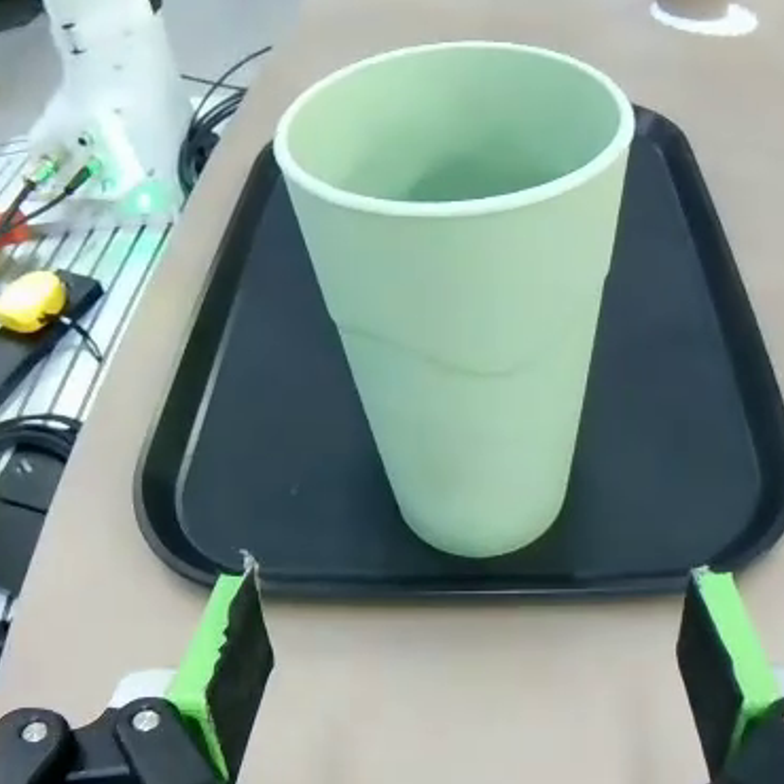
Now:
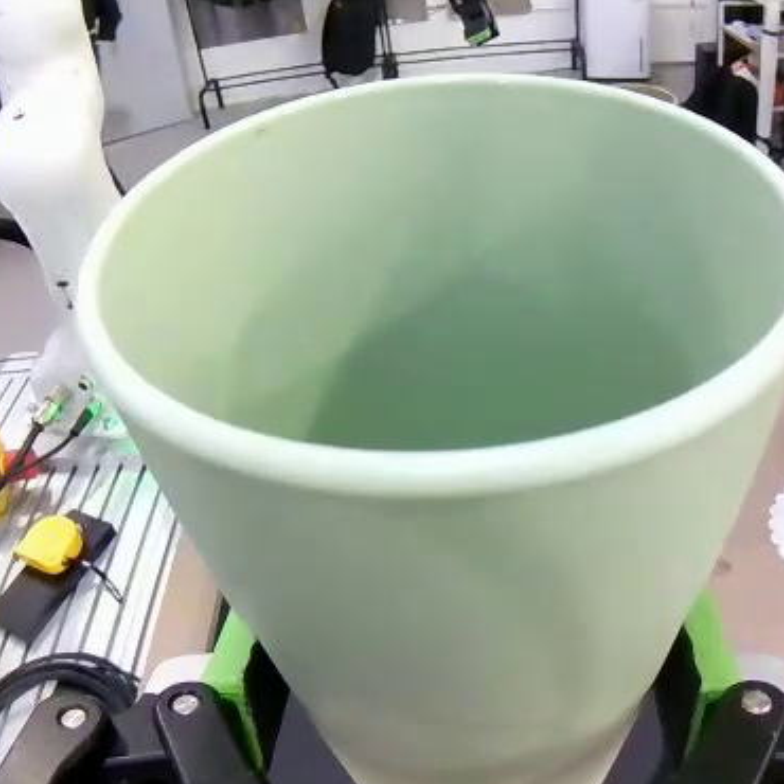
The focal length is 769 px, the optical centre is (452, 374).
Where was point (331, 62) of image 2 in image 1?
out of view
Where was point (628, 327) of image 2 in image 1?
out of view
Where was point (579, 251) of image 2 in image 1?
out of view
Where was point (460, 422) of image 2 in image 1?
out of view
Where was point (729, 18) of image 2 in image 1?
out of view
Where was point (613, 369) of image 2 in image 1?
out of view
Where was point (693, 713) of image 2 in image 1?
on the gripper
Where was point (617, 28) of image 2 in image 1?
out of view
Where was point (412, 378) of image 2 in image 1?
out of view
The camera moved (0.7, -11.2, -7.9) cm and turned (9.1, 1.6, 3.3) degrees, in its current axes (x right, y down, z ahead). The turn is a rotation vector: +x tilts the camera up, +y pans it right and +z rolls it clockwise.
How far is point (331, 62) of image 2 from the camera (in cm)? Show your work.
Same point in image 1: out of view, so can't triangulate
Depth ≈ 360.5 cm
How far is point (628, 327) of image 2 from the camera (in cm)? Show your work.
Same point in image 1: out of view, so can't triangulate
Depth ≈ 12.1 cm
